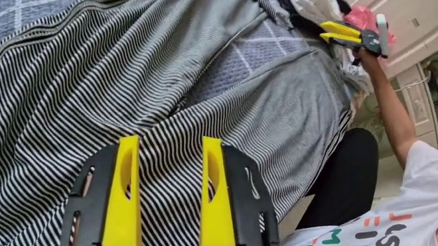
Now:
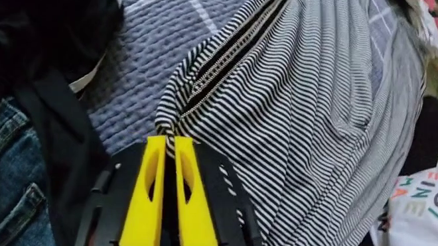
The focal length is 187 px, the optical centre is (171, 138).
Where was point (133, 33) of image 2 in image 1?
out of view
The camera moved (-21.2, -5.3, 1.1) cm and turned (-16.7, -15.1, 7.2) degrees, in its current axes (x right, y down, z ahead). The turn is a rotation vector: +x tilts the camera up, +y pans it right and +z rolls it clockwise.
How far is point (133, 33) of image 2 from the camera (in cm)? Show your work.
In image 1: out of view, so can't triangulate
Depth by eye ≈ 16.2 cm
